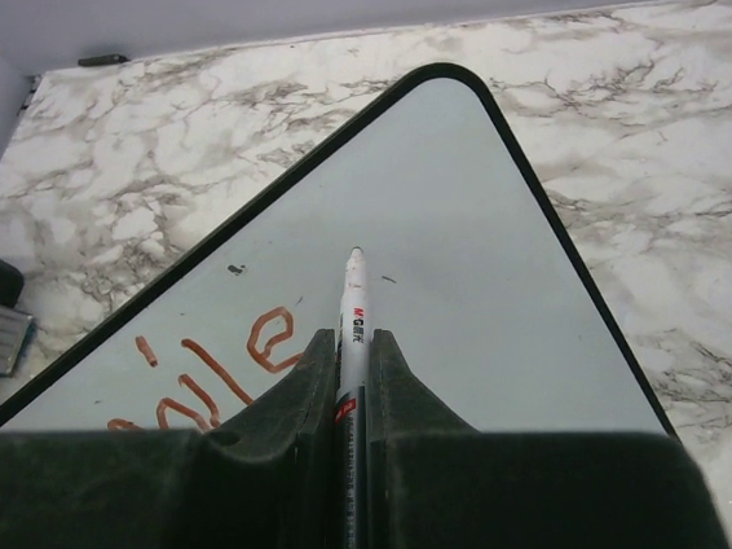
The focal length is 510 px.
| farther-by the spot at pixel (635, 220) vs the spot at pixel (565, 530) | 14.8 inches |
| the spot at pixel (485, 5) to the spot at pixel (635, 220) straight line | 11.5 inches |
| closer to viewer the spot at pixel (722, 73) vs the spot at pixel (325, 79) | The spot at pixel (722, 73) |
| the spot at pixel (485, 5) z distance from camera | 21.2 inches |
| depth reading for the spot at pixel (452, 291) | 8.6 inches |
| the spot at pixel (722, 73) → the spot at pixel (325, 79) length | 15.3 inches |
